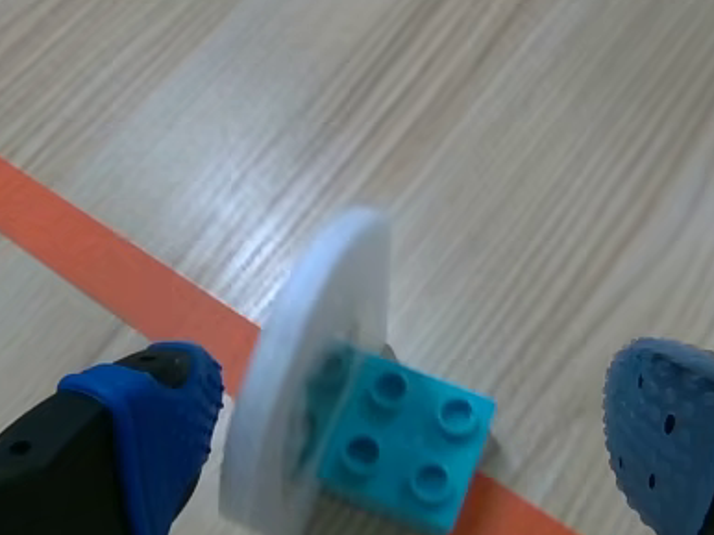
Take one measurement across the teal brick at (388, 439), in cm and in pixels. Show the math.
Actual size ~ 3.5 cm
Endpoints: (361, 508), (416, 370)
Size in the image = sqrt((416 - 361)**2 + (508 - 370)**2) = 149 px
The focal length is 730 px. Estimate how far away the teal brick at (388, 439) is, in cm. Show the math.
Depth = focal length * actual size / size in the image = 730 * 3.5 / 149 = 17.1 cm
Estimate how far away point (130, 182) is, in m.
0.231
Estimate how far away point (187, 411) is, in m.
0.117
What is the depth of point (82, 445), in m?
0.093
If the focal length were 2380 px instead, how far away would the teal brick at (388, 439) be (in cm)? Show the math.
Depth = focal length * actual size / size in the image = 2380 * 3.5 / 149 = 55.9 cm
